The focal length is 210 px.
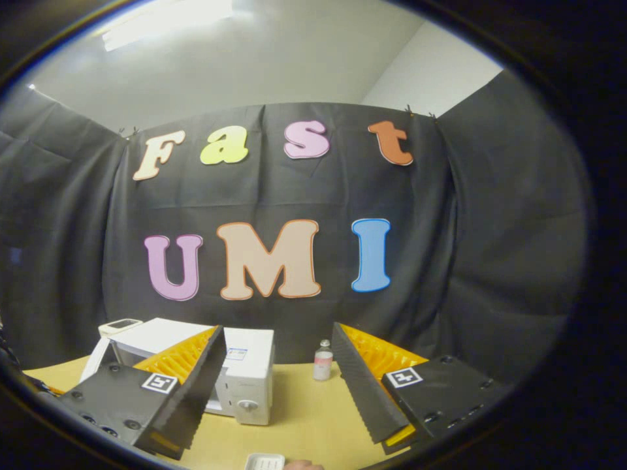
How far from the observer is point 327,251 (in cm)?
75.2

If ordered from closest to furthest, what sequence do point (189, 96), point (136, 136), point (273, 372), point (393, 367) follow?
point (393, 367), point (273, 372), point (136, 136), point (189, 96)

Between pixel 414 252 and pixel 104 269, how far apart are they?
1446 mm

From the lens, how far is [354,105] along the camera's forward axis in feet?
2.930

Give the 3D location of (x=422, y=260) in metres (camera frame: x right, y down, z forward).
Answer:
(0.465, 0.114, 0.786)

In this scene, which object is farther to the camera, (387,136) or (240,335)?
(387,136)

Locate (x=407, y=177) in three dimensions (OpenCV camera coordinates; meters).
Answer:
(0.434, -0.289, 0.840)

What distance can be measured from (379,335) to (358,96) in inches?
99.29

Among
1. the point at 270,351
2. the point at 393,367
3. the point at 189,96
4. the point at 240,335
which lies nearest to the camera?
the point at 393,367

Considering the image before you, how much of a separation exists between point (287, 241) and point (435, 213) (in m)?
0.657

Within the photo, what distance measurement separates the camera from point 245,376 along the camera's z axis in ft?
0.961

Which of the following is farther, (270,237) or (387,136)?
(387,136)

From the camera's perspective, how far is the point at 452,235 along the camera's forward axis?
79.8 centimetres

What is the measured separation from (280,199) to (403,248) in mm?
534

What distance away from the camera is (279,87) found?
161.8 centimetres

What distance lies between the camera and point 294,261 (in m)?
0.728

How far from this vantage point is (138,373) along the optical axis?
0.154 ft

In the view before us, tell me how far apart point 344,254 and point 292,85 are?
6.661ft

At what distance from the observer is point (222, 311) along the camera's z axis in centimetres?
67.7

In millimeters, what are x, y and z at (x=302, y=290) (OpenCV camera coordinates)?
(-34, 225, 720)

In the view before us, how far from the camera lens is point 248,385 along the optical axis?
28.8cm

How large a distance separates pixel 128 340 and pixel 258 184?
73.9cm

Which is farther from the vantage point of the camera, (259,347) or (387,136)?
(387,136)
